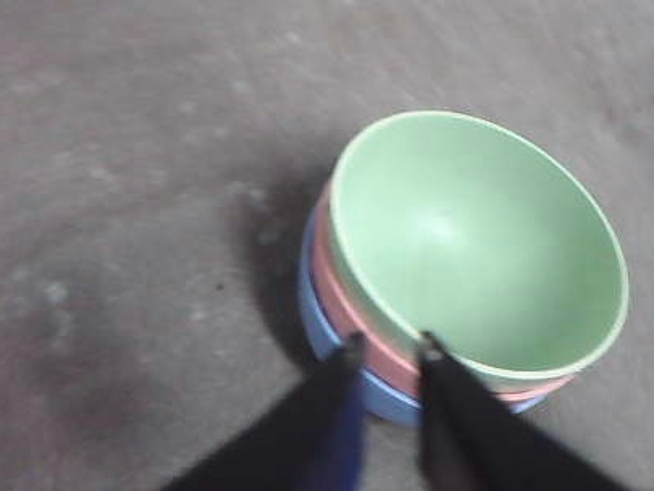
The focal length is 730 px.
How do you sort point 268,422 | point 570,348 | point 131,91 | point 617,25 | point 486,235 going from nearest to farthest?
point 268,422 < point 570,348 < point 486,235 < point 131,91 < point 617,25

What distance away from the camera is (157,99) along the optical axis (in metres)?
0.469

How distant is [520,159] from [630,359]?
17.1 cm

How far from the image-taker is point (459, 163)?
1.281ft

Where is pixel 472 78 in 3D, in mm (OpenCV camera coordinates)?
(115, -132, 567)

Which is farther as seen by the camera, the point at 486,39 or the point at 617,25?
the point at 617,25

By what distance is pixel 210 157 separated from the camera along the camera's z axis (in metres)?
0.456

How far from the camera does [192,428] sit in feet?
1.179

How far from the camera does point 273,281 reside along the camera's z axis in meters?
0.420

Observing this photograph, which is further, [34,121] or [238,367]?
[34,121]

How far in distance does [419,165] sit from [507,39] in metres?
0.279

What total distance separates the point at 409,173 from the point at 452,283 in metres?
0.071

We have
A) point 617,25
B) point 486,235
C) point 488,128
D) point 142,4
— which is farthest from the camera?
point 617,25

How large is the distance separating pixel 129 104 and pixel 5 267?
131 mm

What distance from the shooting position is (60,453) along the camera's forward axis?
0.341 meters

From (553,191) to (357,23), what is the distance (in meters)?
0.257

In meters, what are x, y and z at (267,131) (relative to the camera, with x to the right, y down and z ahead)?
(-0.039, -0.074, 0.480)

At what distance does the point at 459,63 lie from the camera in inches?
22.55

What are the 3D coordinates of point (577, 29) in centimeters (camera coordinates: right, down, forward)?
(22.9, -19.8, 64.8)

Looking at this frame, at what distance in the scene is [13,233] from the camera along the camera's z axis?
394 millimetres

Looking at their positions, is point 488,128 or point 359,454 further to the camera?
point 488,128

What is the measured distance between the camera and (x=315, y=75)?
0.521 meters

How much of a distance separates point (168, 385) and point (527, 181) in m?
0.209
